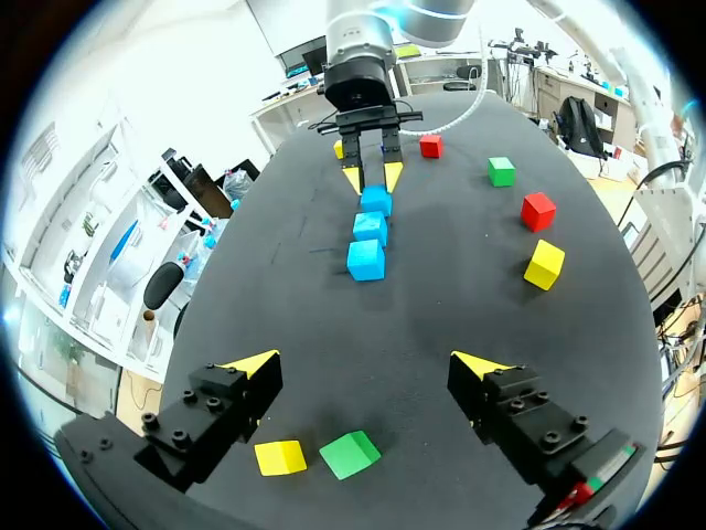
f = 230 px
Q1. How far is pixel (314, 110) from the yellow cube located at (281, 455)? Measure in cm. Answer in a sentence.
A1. The straight-line distance between pixel (314, 110) and the yellow cube located at (281, 455) is 351.0 cm.

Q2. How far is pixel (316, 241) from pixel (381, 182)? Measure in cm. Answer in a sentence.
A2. The straight-line distance between pixel (316, 241) and pixel (381, 182) is 13.4 cm.

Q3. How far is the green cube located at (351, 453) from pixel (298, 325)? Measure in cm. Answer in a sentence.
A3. The straight-line distance between the green cube located at (351, 453) and pixel (298, 325) is 14.3 cm.

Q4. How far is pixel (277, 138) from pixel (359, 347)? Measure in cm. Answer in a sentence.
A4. The straight-line distance between pixel (277, 138) and pixel (359, 347) is 335.4 cm.

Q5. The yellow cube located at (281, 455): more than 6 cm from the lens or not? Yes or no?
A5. yes

